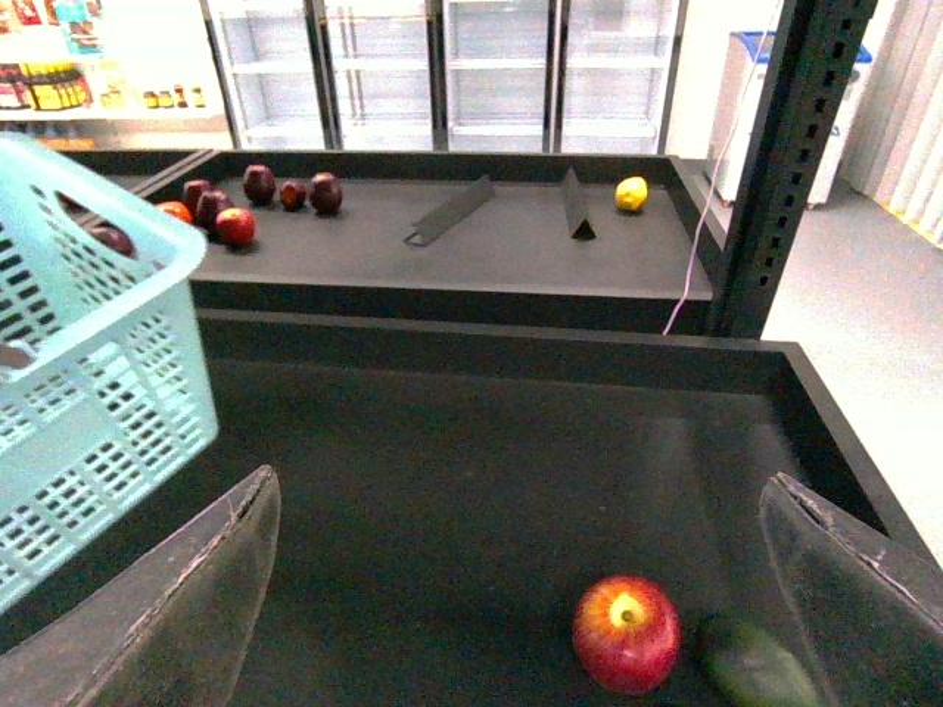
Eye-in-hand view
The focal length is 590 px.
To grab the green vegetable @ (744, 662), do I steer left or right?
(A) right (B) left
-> A
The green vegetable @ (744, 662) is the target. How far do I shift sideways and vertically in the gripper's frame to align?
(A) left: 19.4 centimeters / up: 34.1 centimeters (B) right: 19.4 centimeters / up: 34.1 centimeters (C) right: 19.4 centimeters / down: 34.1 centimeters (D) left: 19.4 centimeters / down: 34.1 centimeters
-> C
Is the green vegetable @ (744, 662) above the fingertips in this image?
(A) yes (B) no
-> B
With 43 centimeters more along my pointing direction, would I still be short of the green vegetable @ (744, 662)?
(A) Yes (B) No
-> B
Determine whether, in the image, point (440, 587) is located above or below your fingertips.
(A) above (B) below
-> B
